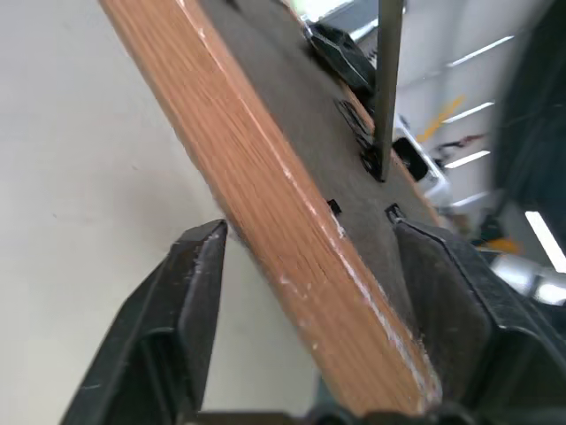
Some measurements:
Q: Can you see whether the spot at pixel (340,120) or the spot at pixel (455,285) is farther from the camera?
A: spot at pixel (340,120)
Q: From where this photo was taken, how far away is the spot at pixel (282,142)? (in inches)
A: 4.0
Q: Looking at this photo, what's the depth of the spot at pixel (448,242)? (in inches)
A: 3.2
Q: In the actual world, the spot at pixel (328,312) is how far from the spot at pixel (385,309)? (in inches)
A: 0.6
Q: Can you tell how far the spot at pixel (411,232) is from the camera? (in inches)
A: 3.8
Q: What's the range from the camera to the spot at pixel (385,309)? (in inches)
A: 3.5
